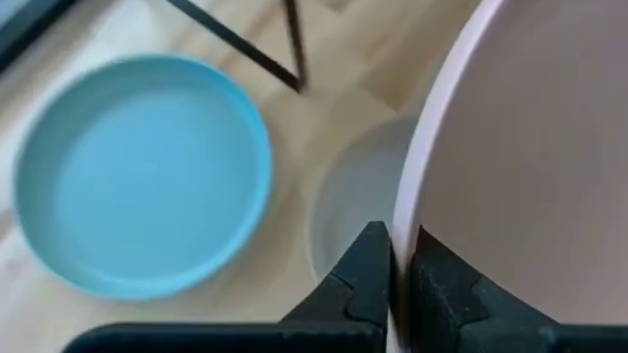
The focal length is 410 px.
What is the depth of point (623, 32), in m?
0.123
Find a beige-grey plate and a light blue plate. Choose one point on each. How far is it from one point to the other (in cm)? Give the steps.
Beige-grey plate: pixel (352, 208), depth ~ 32.6 cm
Light blue plate: pixel (142, 174), depth ~ 32.0 cm
Gap across the image ~ 16.6 cm
Depth gap = 32.6 - 32.0 = 0.6 cm
Straight-line distance = sqrt(gap across the image**2 + depth gap**2) = sqrt(16.6**2 + 0.6**2) = 16.6 cm
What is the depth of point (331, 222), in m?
0.323
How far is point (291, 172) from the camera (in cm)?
33.0
